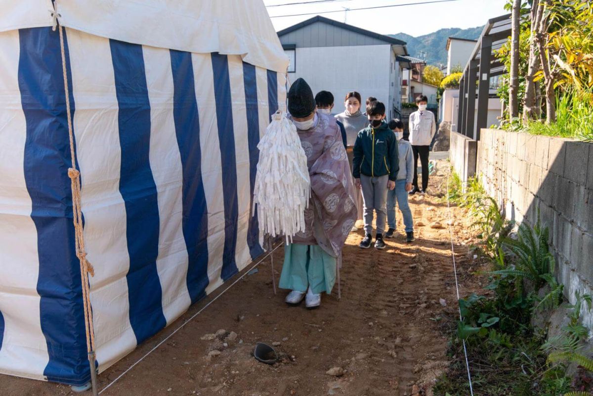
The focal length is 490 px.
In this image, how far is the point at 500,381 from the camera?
9.41ft

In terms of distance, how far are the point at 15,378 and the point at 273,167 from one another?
2126 mm

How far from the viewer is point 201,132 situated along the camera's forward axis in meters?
4.04

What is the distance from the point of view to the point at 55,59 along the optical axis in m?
2.65

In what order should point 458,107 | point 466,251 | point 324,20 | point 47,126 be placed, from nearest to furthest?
point 47,126 < point 466,251 < point 458,107 < point 324,20

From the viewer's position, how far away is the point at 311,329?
3.83 m

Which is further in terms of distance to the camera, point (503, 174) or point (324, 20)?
point (324, 20)

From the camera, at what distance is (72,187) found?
8.84ft

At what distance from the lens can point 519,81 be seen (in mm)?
7094

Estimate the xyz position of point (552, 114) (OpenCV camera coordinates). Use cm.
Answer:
(244, -79, 470)

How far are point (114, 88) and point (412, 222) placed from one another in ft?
14.4

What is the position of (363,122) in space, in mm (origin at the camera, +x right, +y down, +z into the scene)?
(845, -951, 6227)

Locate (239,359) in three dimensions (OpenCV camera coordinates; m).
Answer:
(-0.38, 1.08, 3.32)

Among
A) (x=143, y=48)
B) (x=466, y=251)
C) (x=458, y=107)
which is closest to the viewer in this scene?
(x=143, y=48)

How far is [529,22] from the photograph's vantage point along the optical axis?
23.5ft

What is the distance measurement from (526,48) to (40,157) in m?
6.94

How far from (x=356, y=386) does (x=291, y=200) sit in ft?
4.47

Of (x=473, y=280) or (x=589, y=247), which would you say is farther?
(x=473, y=280)

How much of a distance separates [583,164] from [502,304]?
4.06ft

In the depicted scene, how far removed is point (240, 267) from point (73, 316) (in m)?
2.23

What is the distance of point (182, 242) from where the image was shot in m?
3.82

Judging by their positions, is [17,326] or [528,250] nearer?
[17,326]

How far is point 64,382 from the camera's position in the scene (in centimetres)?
291
